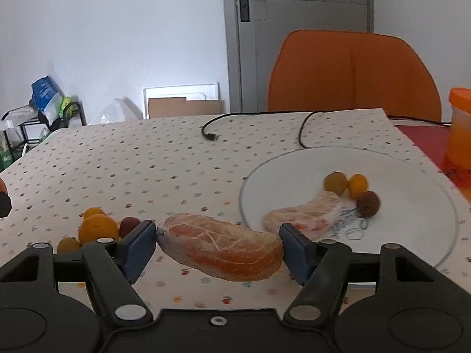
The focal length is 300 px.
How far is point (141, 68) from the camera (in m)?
1.725
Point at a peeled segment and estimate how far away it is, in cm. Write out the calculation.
Location: (222, 249)
Opposite edges: (161, 234), (280, 264)
Apparent span = √((280 − 161)² + (264 − 234)²) = 123 px
Physical span ≈ 5.3 cm
Depth = focal length × physical span / apparent span = 300 × 5.3 / 123 = 12.9 cm
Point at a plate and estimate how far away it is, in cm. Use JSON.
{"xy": [416, 217], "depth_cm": 24.0}
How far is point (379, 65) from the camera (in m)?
0.680
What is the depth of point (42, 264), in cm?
7.0
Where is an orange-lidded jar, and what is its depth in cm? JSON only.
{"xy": [467, 120], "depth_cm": 30.9}
